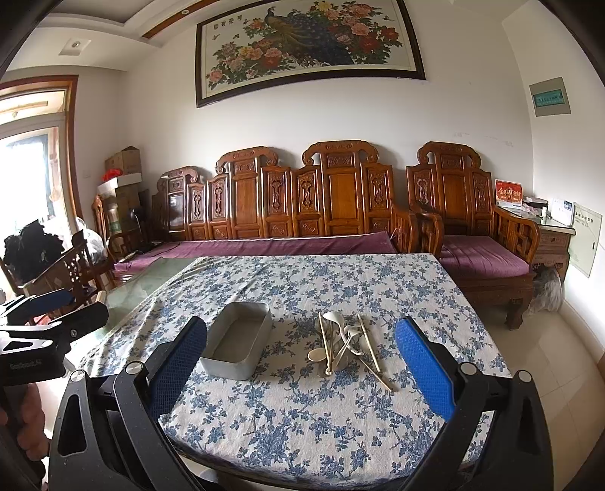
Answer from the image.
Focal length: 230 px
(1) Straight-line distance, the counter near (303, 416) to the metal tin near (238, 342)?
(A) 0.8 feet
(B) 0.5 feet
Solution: (A) 0.8 feet
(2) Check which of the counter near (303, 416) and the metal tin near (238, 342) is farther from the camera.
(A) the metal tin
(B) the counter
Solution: (A) the metal tin
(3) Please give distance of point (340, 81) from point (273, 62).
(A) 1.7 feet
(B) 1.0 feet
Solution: (A) 1.7 feet
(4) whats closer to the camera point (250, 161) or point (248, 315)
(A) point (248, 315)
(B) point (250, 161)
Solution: (A) point (248, 315)
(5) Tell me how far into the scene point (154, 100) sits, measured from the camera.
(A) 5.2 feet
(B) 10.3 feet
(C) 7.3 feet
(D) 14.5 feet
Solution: (A) 5.2 feet
